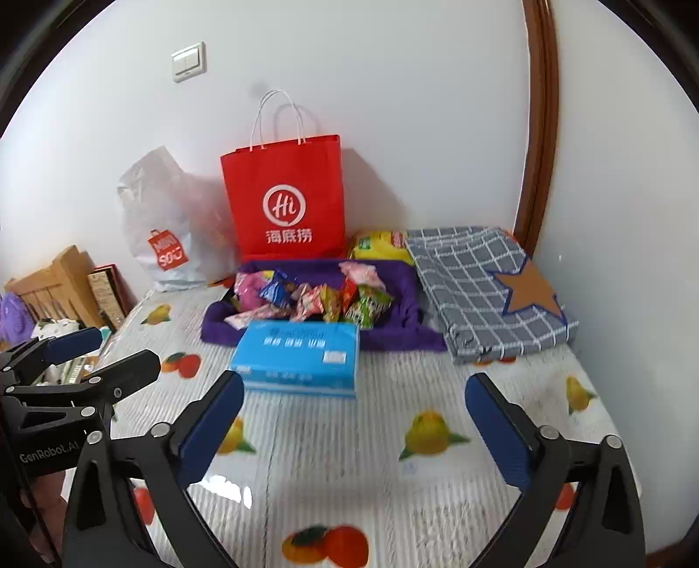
Question: How far is the point at (371, 128) from where the picture was taken in cm?
Answer: It's 48.7 cm away.

Question: Is the camera more than 30 cm away from the point at (344, 511)?
Answer: no

Question: What is the distance between the camera and the point at (334, 470) in cm?
Answer: Its depth is about 24.1 cm.

Question: Out of the point at (262, 454) and the point at (510, 136), which is closer in?
Answer: Pretty sure it's the point at (262, 454).

Question: Measure the straight-line distance from the point at (409, 489) to the point at (344, 511). Measure in cm.
Answer: Roughly 7.0 cm.

Question: Say the depth of the point at (342, 521). Measure in cm.
Answer: Looks like 19.6 cm.

Question: Let me know the depth of the point at (409, 489). Measure in cm.
Answer: The camera is 22.1 cm from the point at (409, 489).

